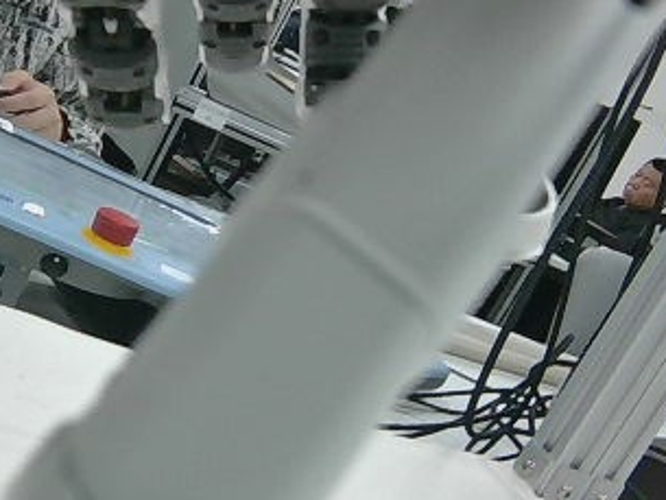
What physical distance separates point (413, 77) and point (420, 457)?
1.859ft

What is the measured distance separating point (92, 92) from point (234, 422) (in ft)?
0.454

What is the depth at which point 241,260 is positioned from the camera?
0.224 ft

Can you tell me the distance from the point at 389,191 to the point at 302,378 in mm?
14

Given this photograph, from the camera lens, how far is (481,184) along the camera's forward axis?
0.223ft

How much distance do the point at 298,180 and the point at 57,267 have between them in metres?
0.522

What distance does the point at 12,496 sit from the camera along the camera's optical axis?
7.1cm

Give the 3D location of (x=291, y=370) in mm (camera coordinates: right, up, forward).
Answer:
(-3, -8, 66)

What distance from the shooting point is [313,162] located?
69mm

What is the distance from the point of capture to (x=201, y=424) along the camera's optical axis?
6.5 centimetres

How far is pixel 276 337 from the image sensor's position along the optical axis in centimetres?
6.6

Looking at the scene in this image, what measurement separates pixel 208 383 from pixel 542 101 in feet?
0.096

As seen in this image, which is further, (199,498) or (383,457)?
(383,457)

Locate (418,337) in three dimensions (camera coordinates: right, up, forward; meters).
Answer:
(0.006, -0.006, 0.069)

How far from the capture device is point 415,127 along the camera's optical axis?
67 millimetres

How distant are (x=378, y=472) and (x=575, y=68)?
508 mm

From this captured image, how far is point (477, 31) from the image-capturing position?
0.225 feet

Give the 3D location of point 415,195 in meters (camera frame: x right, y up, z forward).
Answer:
(0.005, 0.004, 0.067)

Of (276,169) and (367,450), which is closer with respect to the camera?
(276,169)

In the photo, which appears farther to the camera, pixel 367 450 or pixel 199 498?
pixel 367 450

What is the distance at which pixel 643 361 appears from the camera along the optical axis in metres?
0.671
